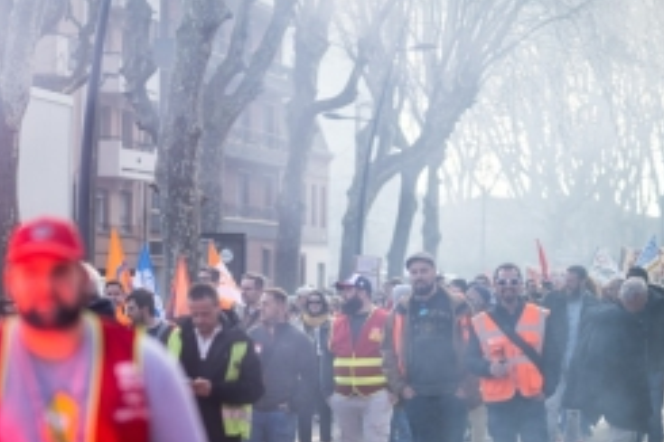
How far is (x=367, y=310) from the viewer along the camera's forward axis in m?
13.8

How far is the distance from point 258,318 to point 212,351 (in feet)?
19.4

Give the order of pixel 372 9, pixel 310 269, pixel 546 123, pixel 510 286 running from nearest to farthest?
pixel 510 286, pixel 372 9, pixel 546 123, pixel 310 269

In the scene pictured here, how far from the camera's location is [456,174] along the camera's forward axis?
6261 centimetres

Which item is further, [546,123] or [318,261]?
[318,261]

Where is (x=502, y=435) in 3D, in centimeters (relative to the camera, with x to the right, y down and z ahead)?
(123, 155, 1201)

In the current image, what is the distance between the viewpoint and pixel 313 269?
7836cm

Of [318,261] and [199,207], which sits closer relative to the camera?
[199,207]

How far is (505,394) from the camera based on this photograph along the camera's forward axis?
12.0m

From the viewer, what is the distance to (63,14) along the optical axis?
23582 mm

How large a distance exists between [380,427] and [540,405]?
1.61 meters

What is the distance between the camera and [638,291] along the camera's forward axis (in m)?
14.2

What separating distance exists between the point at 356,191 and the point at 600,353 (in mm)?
24471

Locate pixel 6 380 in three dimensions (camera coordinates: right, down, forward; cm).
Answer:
(-70, 35, 353)

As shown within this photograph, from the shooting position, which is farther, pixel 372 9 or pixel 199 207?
pixel 372 9

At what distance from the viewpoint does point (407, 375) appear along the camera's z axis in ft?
39.5

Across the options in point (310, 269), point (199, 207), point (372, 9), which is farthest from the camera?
point (310, 269)

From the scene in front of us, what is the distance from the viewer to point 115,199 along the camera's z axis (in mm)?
53717

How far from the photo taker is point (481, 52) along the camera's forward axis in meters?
35.9

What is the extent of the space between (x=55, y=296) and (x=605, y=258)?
26.5 meters

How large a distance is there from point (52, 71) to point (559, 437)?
31822mm

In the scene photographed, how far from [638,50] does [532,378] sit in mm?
40842

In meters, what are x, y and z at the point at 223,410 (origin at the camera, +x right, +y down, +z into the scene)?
(-0.65, 1.14, 9.84)
